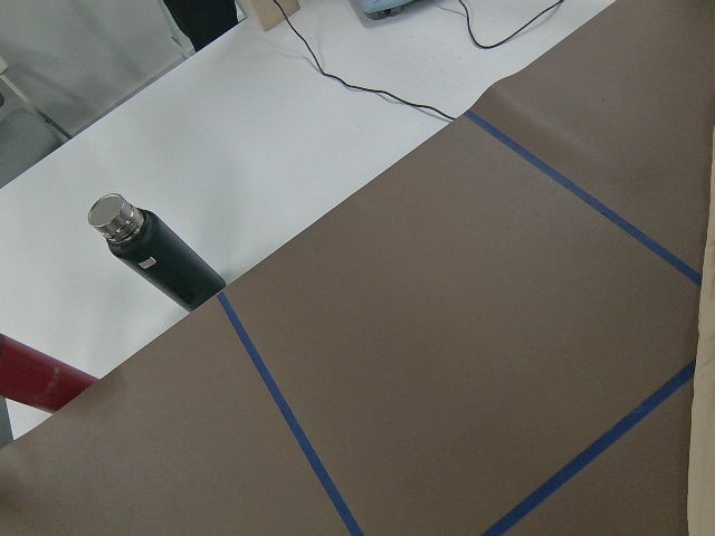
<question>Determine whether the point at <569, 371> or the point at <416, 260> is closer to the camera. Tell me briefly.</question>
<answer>The point at <569, 371>.</answer>
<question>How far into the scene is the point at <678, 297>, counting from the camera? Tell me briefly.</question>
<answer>49.5 centimeters or so.</answer>
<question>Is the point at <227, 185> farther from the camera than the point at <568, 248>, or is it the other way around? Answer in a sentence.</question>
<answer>I think the point at <227, 185>.</answer>
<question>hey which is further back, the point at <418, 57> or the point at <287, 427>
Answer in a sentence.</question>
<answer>The point at <418, 57> is farther.</answer>
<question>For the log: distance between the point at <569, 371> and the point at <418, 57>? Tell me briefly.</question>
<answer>Straight line: 65.1 centimeters.</answer>
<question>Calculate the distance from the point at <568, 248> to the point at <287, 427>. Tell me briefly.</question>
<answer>About 35.1 centimeters.</answer>
